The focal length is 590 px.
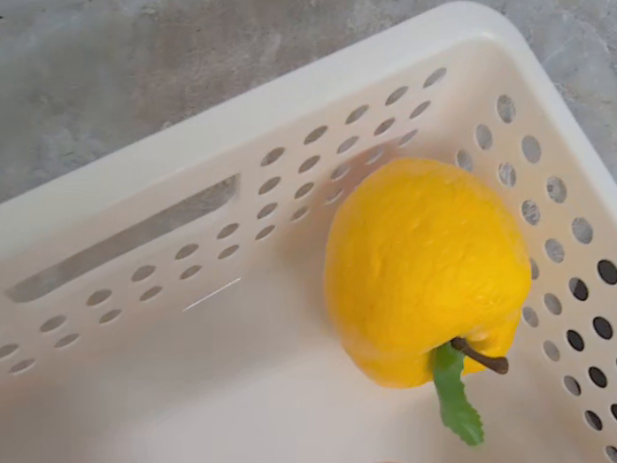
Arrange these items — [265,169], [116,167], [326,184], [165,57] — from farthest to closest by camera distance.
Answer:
[165,57] → [326,184] → [265,169] → [116,167]

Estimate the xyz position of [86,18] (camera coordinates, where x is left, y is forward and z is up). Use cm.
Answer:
(8.5, 25.9, 7.5)

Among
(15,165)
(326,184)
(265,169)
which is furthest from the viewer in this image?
(15,165)

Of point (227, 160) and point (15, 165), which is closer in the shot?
point (227, 160)

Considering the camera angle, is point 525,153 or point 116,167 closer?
point 116,167

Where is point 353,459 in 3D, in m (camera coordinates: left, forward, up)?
(-0.016, 0.202, -0.076)

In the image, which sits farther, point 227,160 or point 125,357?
point 125,357

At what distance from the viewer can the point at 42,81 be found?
0.246 metres

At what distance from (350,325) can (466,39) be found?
3.27 inches

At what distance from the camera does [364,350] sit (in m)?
0.181

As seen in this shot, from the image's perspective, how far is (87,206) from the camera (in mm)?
141

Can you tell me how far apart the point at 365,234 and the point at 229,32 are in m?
0.126

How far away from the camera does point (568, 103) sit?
269mm

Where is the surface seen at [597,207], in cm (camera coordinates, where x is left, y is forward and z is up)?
(-8.4, 16.8, 0.6)

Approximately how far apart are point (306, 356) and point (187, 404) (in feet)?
0.144

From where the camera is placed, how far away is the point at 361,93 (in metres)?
0.162

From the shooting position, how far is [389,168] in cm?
19.0

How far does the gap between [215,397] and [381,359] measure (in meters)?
0.061

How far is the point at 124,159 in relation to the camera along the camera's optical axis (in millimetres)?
145

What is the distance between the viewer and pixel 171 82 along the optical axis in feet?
0.833

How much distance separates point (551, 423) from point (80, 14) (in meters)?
0.238

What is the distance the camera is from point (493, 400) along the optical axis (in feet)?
0.709

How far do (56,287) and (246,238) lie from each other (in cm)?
5.8
